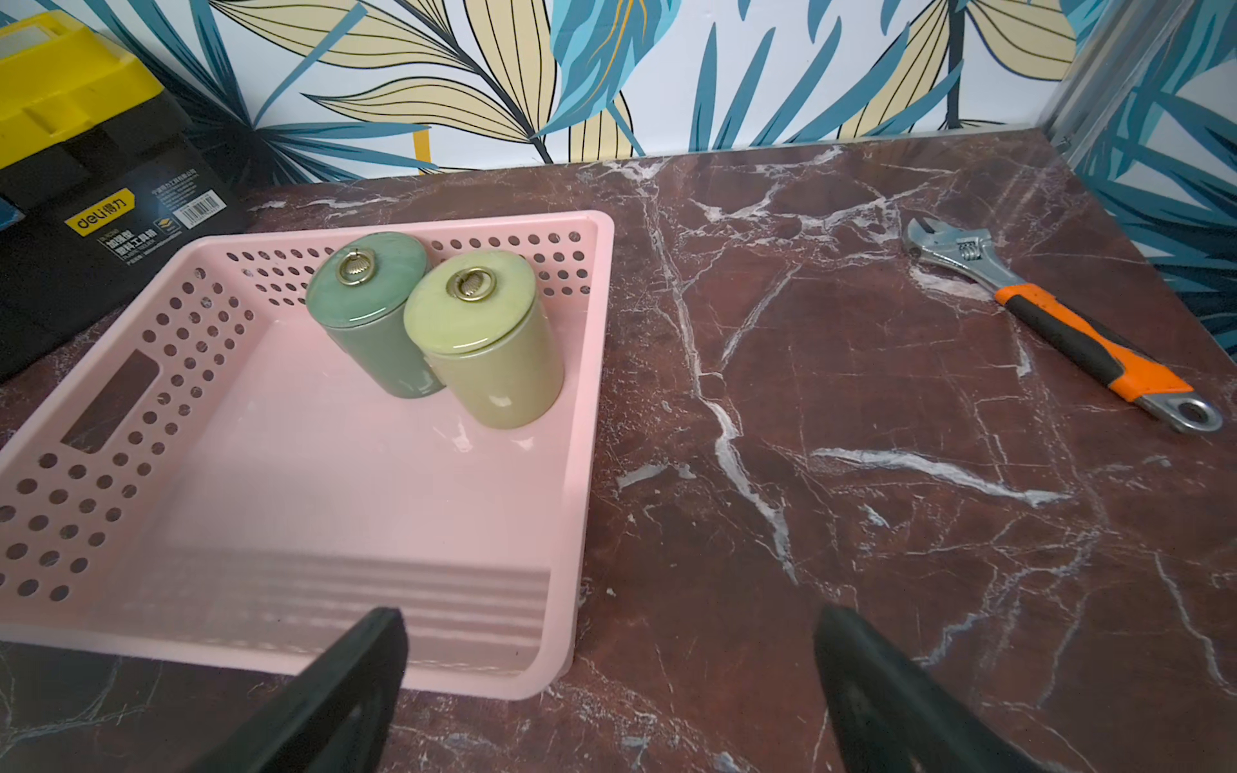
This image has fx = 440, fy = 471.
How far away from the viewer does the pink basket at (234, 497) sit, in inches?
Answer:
12.0 in
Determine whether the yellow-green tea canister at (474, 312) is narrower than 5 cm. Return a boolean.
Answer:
false
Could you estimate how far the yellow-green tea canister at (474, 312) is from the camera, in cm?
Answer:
23.8 cm
